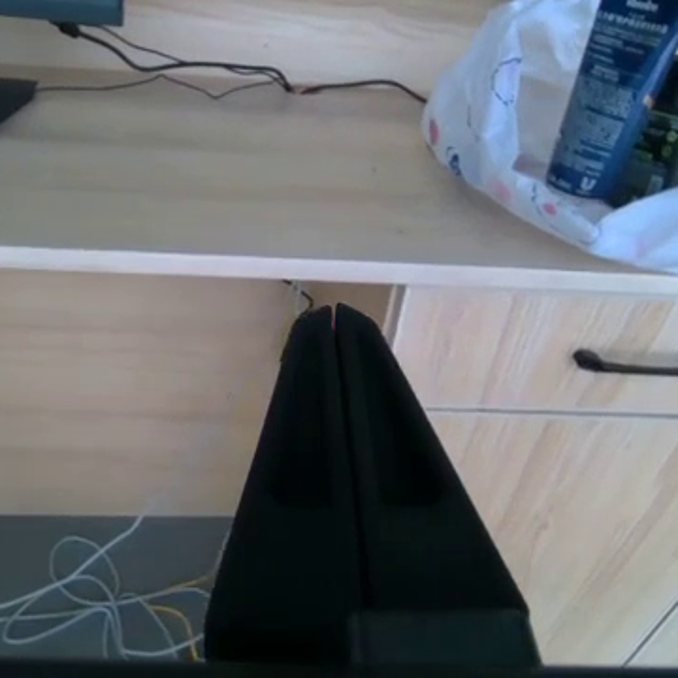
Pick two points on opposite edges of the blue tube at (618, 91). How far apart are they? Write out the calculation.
True span ~ 6.2 cm
Opposite edges: (579, 75), (653, 105)
Span in the image = sqrt((653 - 579)**2 + (105 - 75)**2) = 80 px
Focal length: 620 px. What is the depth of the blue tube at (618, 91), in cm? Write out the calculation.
Depth = focal length * true span / span in the image = 620 * 6.2 / 80 = 48.0 cm
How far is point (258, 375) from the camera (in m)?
1.16
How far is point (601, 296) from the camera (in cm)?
50.1
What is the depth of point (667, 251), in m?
0.46
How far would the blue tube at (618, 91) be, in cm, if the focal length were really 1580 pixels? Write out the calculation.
Depth = focal length * true span / span in the image = 1580 * 6.2 / 80 = 122.5 cm
